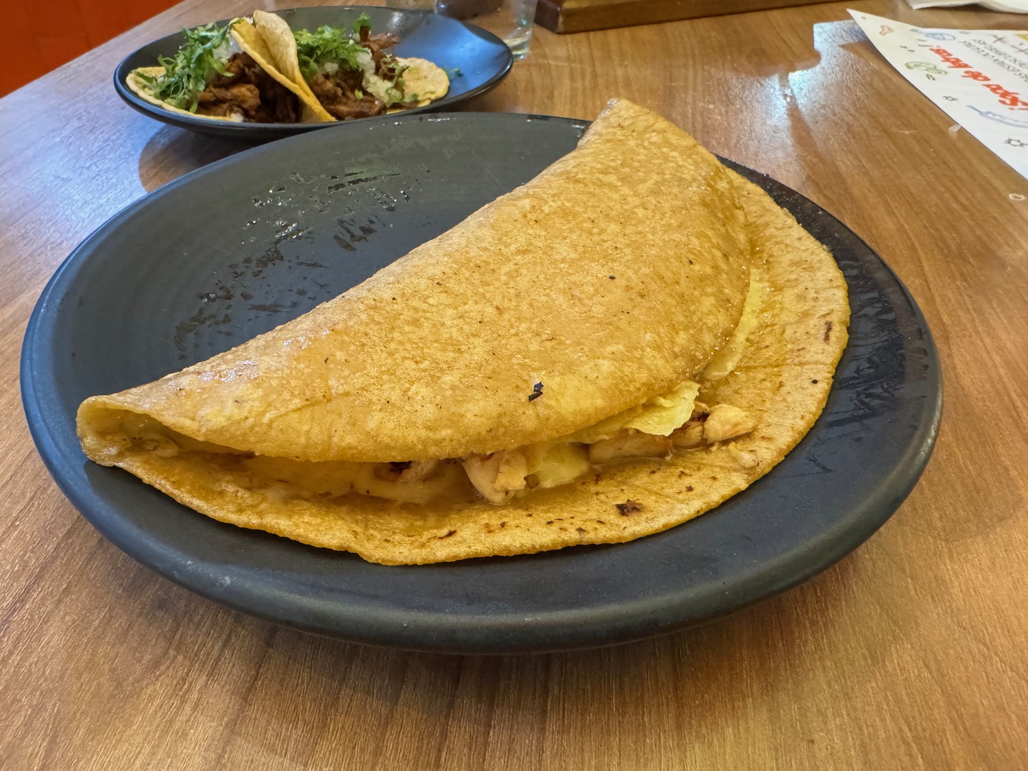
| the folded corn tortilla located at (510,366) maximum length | 21.9 cm |
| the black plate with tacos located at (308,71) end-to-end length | 20.7 cm |
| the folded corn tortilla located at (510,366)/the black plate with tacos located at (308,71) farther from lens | the black plate with tacos |
